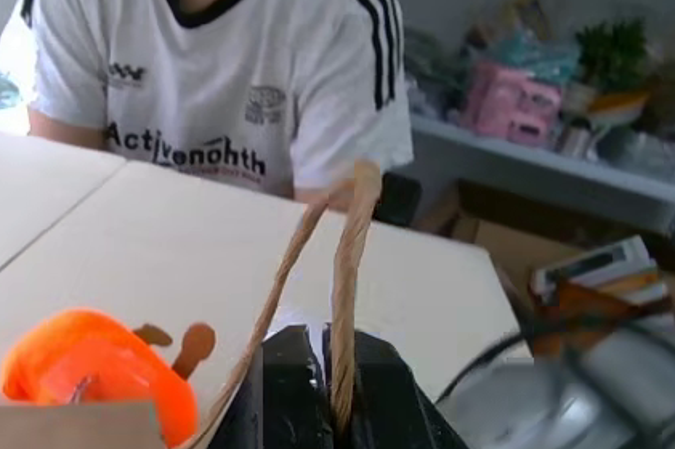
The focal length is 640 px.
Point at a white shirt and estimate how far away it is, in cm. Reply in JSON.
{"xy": [222, 50], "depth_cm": 72.1}
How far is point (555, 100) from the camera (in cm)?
145.5
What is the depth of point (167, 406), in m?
0.294
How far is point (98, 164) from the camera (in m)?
0.671
